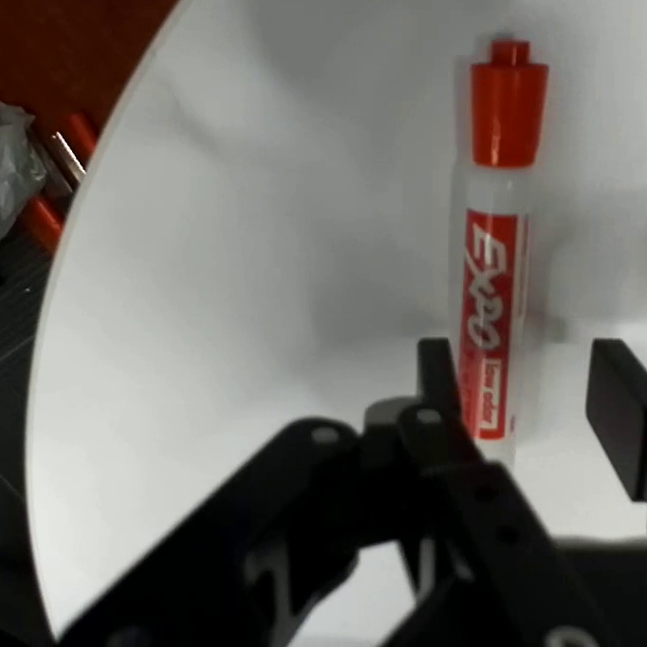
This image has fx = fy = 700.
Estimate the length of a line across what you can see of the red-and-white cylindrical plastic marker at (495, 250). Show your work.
Actual span ≈ 1.7 cm
Opposite edges: (462, 247), (528, 253)
Apparent span = √((528 − 462)² + (253 − 247)²) = 66 px
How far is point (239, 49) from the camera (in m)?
0.176
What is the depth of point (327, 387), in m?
0.217
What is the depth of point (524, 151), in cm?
17.3
